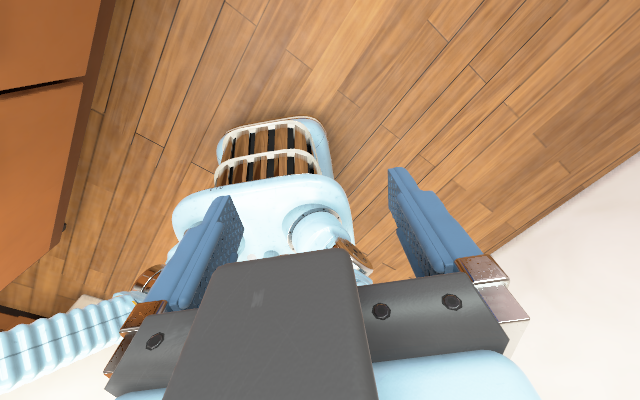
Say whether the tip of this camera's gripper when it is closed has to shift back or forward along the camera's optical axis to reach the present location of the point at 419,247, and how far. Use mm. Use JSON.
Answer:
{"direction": "back", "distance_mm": 48}

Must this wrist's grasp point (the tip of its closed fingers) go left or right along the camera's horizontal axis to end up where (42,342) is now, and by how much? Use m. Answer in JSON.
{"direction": "left", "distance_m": 0.384}

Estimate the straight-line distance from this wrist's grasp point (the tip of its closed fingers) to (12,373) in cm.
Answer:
46.5

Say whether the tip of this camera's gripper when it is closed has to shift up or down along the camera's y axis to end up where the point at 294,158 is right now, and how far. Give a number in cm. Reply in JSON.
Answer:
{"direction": "up", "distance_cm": 13.5}

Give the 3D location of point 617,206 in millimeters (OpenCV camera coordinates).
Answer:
(1397, 31, 1185)

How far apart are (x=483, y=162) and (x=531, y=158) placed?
0.757 ft

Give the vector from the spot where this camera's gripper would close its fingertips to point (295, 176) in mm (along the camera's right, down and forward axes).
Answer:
(-60, -63, 510)

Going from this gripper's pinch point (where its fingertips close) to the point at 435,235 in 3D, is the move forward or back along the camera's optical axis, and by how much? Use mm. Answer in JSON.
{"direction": "back", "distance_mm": 61}

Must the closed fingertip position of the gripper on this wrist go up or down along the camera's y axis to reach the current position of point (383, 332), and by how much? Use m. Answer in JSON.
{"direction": "down", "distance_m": 0.031}

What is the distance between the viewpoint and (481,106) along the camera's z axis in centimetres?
107.0

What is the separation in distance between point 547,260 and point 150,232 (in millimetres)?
2103

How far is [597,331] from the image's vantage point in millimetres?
1050

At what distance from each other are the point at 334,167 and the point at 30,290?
2049mm

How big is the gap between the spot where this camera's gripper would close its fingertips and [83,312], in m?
0.488

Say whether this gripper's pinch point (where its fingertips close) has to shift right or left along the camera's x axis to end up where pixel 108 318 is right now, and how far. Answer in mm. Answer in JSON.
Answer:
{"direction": "left", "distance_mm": 360}

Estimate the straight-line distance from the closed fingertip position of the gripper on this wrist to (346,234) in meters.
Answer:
0.486

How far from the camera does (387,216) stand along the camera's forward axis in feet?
4.498

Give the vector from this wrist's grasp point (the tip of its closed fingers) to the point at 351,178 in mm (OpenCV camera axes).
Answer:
(159, -106, 1076)

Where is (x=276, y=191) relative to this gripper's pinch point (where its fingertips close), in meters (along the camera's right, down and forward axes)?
(-0.108, -0.022, 0.497)

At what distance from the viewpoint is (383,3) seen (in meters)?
0.866
